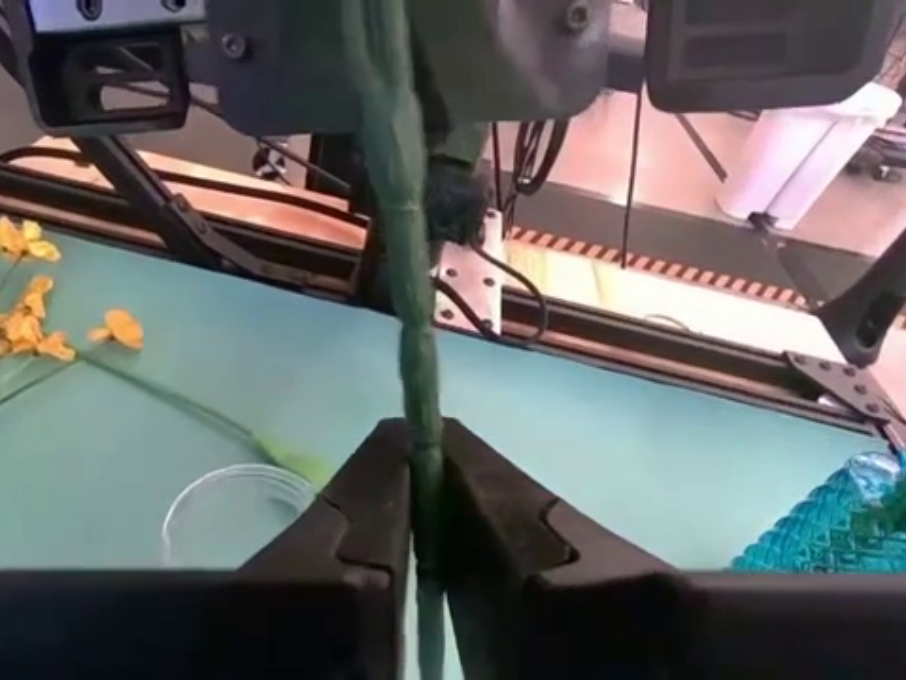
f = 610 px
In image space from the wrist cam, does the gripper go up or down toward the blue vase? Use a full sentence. As shown by the wrist cam, the gripper reaches the blue vase in aim by moving down.
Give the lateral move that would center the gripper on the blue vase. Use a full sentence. Lining my fingers up with the blue vase takes a sideways move of 19.9 centimetres right.
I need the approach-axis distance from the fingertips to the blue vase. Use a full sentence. To be level with the blue vase, the gripper must still advance 12.8 centimetres.
